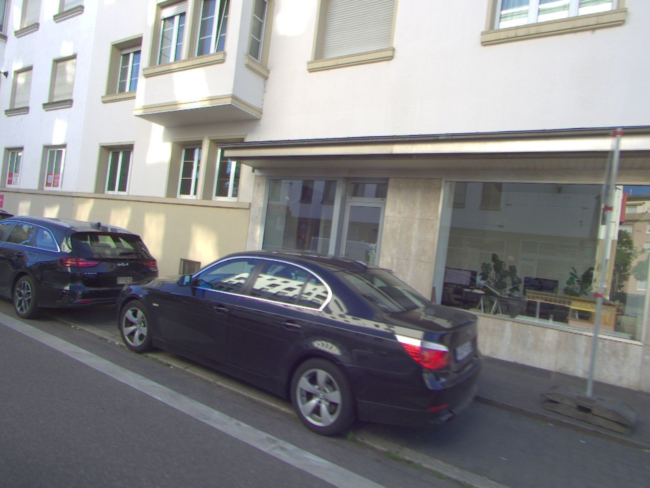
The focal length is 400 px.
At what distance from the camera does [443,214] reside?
7.22 meters

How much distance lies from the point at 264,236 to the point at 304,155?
2.39 meters

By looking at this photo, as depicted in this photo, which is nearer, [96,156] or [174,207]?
[174,207]

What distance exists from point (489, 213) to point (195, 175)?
8309 mm

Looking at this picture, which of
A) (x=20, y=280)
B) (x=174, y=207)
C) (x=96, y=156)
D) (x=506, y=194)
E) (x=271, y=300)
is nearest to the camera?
(x=271, y=300)

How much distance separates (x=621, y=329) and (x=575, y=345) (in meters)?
1.05

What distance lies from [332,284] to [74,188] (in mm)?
13484

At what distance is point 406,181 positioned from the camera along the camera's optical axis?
24.2ft

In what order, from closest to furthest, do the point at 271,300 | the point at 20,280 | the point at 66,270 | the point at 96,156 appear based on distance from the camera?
the point at 271,300 < the point at 66,270 < the point at 20,280 < the point at 96,156

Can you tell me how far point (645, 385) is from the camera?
529cm

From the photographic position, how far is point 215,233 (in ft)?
32.8

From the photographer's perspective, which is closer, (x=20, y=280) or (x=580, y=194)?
(x=20, y=280)

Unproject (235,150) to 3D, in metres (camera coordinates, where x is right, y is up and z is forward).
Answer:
(-1.84, 1.86, 8.42)

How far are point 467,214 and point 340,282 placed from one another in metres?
8.90

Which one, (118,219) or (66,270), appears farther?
(118,219)

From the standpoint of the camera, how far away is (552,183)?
240 inches

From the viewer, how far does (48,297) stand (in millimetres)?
5856

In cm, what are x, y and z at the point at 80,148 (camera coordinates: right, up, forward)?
(-826, 308, 1388)

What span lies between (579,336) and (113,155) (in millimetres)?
13993

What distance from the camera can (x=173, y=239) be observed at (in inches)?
429

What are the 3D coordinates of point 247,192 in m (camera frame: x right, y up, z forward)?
(-1.84, 1.16, 9.60)

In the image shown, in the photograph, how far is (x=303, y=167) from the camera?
27.8ft

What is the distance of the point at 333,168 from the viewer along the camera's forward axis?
8129 mm
